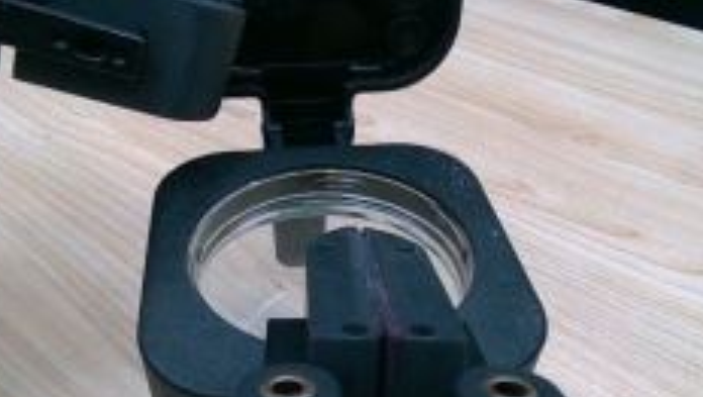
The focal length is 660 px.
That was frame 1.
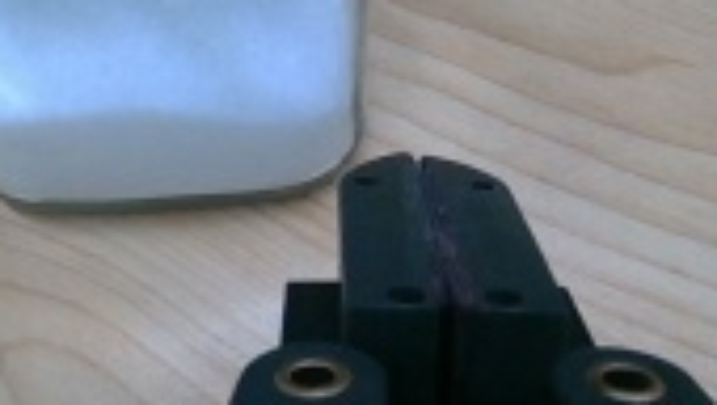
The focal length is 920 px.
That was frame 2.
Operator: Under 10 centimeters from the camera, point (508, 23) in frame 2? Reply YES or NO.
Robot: NO.
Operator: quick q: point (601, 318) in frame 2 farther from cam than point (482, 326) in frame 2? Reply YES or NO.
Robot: YES.
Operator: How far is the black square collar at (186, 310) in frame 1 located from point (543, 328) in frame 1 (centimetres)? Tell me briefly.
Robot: About 6 centimeters.
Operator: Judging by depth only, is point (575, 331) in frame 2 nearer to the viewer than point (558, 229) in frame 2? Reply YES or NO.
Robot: YES.
